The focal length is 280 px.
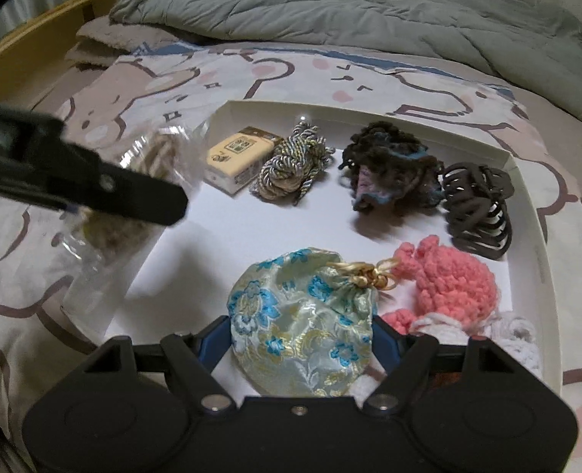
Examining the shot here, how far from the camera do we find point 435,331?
0.434 feet

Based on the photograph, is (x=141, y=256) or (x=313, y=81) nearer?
(x=141, y=256)

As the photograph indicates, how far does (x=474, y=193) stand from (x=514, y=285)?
0.085 meters

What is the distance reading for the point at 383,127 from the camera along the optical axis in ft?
0.703

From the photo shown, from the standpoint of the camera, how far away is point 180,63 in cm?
52.0

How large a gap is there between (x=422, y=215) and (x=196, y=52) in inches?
23.74

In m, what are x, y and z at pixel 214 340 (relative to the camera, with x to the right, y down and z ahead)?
(-0.034, 0.045, 0.115)

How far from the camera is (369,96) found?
380 mm

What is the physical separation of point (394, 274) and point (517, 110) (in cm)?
44.8

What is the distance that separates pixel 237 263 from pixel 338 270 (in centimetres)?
10.3

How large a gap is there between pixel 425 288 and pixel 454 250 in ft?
0.099

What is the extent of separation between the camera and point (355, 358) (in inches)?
4.71

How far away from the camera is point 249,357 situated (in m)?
0.124

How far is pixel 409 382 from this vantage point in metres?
0.060

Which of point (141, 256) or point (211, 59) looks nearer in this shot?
point (141, 256)

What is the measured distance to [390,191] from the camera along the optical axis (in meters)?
0.204

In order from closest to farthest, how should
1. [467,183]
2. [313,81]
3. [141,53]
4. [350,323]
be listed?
[350,323] → [467,183] → [313,81] → [141,53]

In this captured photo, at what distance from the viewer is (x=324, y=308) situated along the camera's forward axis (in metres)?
0.127

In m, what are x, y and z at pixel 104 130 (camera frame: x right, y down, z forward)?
(-0.327, -0.189, 0.395)

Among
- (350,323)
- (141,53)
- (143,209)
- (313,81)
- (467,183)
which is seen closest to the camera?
(143,209)

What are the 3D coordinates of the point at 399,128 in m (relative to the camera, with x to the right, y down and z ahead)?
(0.107, -0.109, 0.255)

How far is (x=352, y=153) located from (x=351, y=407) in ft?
0.713
